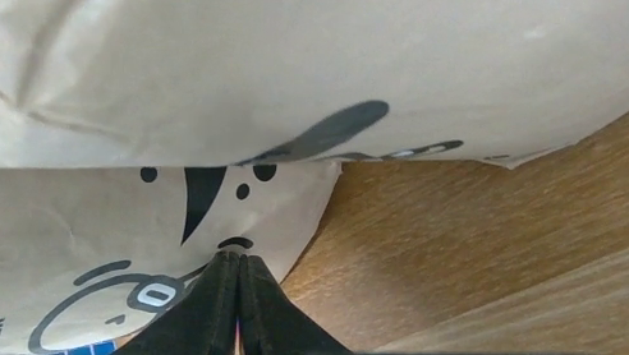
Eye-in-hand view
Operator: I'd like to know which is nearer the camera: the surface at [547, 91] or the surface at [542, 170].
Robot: surface at [547, 91]
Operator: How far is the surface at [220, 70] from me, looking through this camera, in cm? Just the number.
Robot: 5.1
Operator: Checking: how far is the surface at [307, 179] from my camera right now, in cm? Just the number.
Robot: 15.1
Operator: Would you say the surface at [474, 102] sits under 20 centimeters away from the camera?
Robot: Yes.
